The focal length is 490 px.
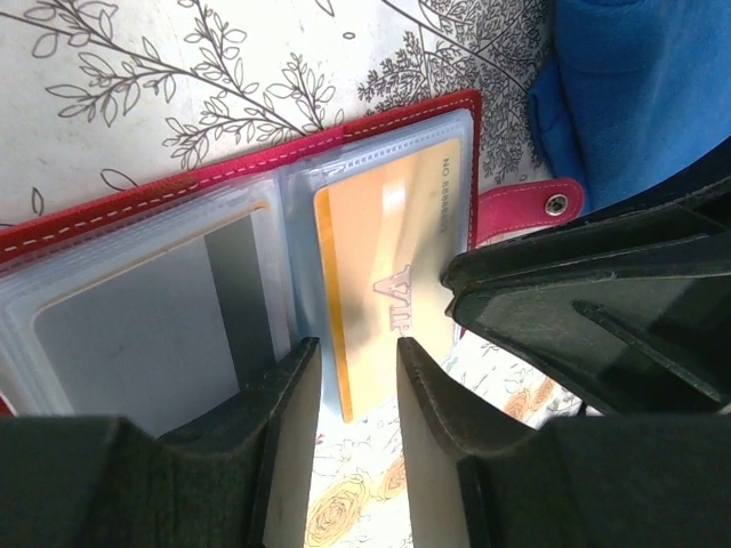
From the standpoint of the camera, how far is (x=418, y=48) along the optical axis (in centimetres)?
14.1

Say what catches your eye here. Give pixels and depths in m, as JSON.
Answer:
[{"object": "tan-yellow credit card", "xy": [394, 263], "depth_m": 0.149}, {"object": "dark grey card", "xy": [154, 332], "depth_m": 0.102}]

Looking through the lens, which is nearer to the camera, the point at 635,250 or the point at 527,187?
the point at 635,250

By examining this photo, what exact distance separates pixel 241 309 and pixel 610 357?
0.110 meters

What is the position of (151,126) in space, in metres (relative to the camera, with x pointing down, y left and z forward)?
(-0.030, 0.043, 0.100)

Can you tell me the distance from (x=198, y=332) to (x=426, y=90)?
0.098 meters

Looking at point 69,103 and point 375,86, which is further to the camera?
point 375,86

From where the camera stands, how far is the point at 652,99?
18.8cm

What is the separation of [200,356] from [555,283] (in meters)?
0.096

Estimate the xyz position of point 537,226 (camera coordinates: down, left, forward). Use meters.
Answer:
(-0.020, -0.074, 0.210)

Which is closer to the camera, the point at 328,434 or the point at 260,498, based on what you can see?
the point at 260,498

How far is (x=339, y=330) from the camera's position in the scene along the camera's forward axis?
0.469 feet

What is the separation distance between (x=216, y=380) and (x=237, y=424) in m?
0.043

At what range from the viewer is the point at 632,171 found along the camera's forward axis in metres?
0.210

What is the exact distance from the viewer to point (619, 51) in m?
0.164

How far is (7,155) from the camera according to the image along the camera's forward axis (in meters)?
0.085

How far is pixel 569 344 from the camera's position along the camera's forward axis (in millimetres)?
148

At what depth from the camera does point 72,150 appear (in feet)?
0.300
